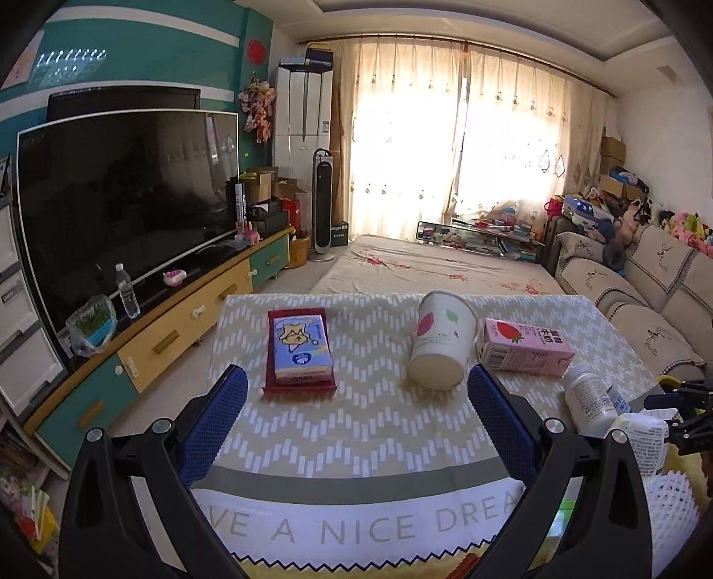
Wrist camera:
Relative to the camera, the tablecloth at (357, 526) sits at a depth of 13.5 centimetres.
Out of the point at (176, 217) and the point at (243, 185), closest to the camera is the point at (176, 217).
The z-distance from the camera to the point at (227, 424) is 8.4 centimetres.
From the lens, the point at (226, 395) is about 8.8 centimetres away.
The distance between the lens and the point at (283, 286) is 190.5 centimetres.
The depth gap between the point at (524, 330) and the farther point at (512, 279) is 153.3 centimetres.
Going straight from the tablecloth at (357, 526) to the point at (226, 395) covers 13.8 centimetres.
